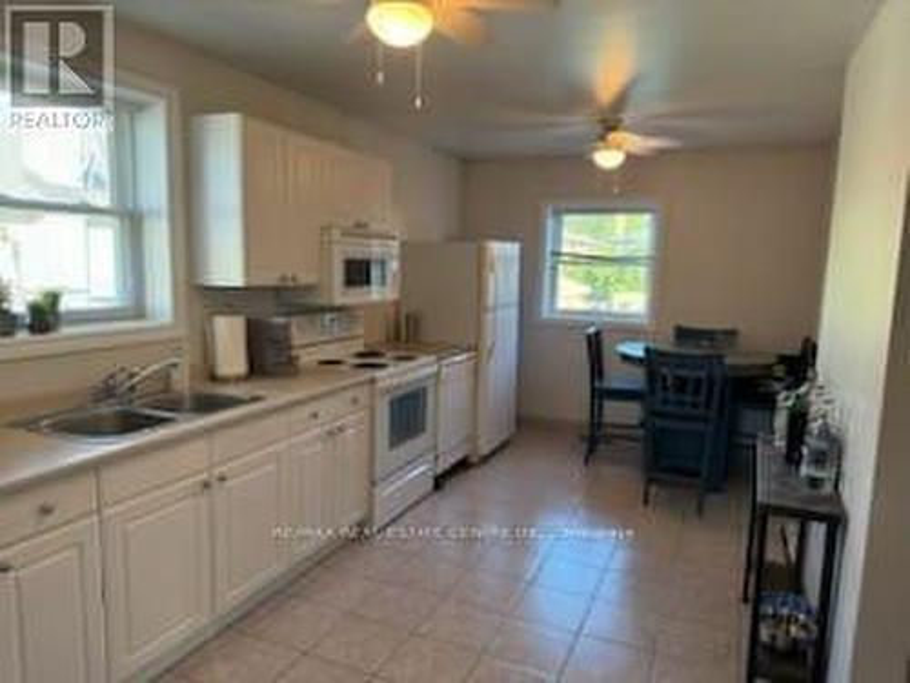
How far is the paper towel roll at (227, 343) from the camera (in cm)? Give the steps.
Edge pixels: (227, 314), (230, 380)
True size ≈ 31.2 cm
Size in the image = √((230 − 227)² + (380 − 314)²) = 66 px
Focal length ≈ 650 px
Distance from the camera = focal length × true size / size in the image = 650 × 31.2 / 66 = 307.3 cm
